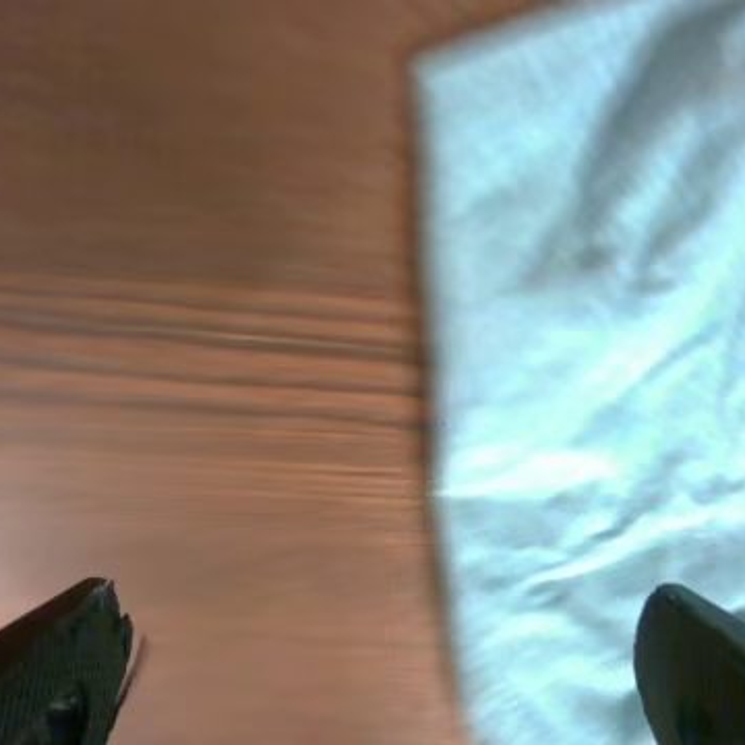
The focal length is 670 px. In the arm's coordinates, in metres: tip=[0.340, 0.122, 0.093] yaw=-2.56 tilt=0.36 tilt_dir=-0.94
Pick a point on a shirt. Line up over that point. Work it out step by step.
Shirt: pixel (717, 330)
Where the gripper would land: (387, 464)
Gap right in the image: about 0.095 m
Gap up in the image: about 0.041 m
Image right, in the arm's axes = (cos(yaw), sin(yaw)) = (cos(-2.56), sin(-2.56)) = (-0.836, -0.549)
Image up, in the arm's axes = (-sin(yaw), cos(yaw)) = (0.549, -0.836)
Move = gap right * image right + gap up * image up = 0.095 * (-0.836, -0.549) + 0.041 * (0.549, -0.836) = (-0.057, -0.086) m
Goal = tip + move = (0.340, 0.122) + (-0.057, -0.086) = (0.283, 0.036) m
Length of the move = sqrt((-0.057)^2 + (-0.086)^2) = 0.103 m
Lined up before moving (within 0.02 m)? 0.103 >= 0.02, so no
